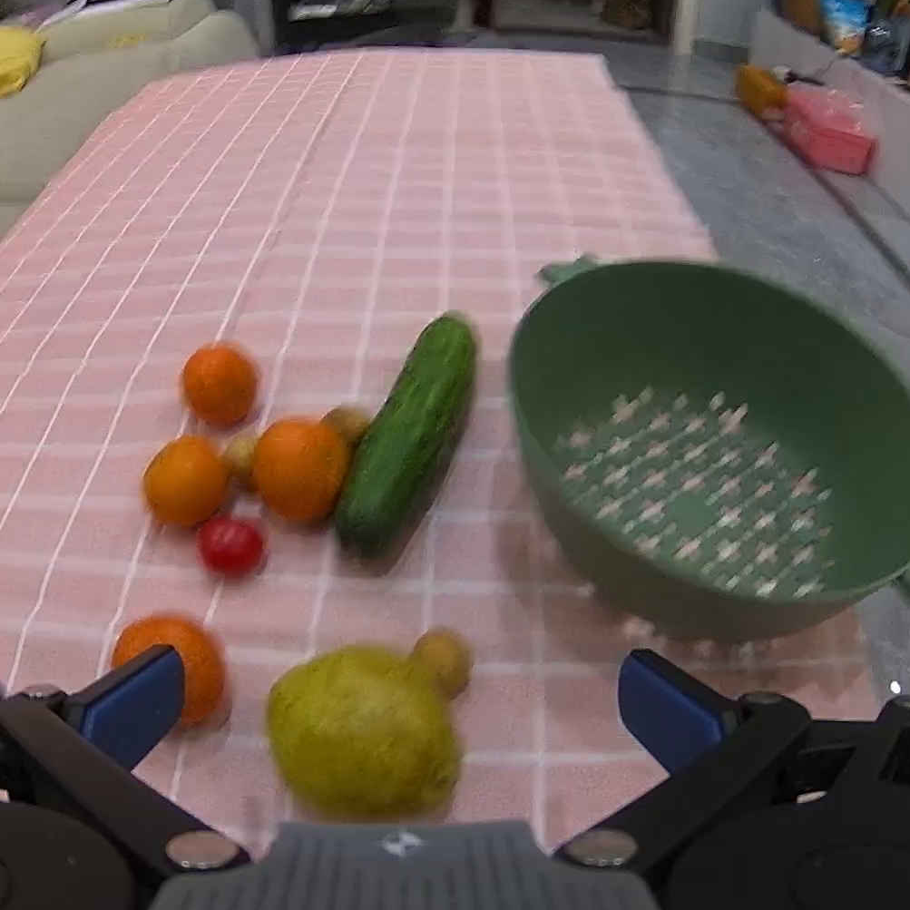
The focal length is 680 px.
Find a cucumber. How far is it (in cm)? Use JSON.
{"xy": [408, 435], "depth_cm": 29.8}
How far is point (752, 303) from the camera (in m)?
0.306
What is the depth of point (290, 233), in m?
0.479
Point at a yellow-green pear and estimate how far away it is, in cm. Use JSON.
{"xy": [364, 729], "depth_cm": 18.9}
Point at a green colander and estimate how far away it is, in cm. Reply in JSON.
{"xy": [595, 445], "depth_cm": 33.2}
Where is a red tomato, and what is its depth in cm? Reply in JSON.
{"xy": [231, 545], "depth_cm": 28.1}
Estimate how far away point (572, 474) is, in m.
0.321
